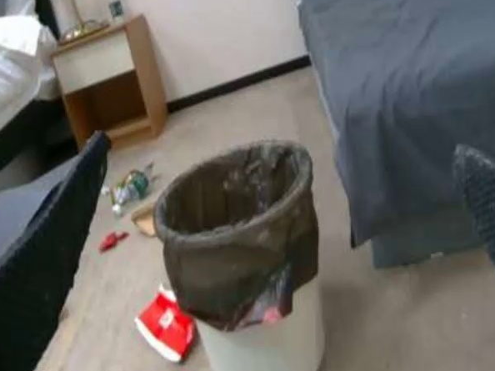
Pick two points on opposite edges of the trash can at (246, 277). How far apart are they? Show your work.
Physical size ≈ 21.1 cm
Opposite edges: (171, 285), (316, 270)
Size in the image = √((316 - 171)² + (285 - 270)²) = 146 px
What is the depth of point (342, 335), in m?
0.69
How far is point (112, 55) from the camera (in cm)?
180.8
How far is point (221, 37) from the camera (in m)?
2.10
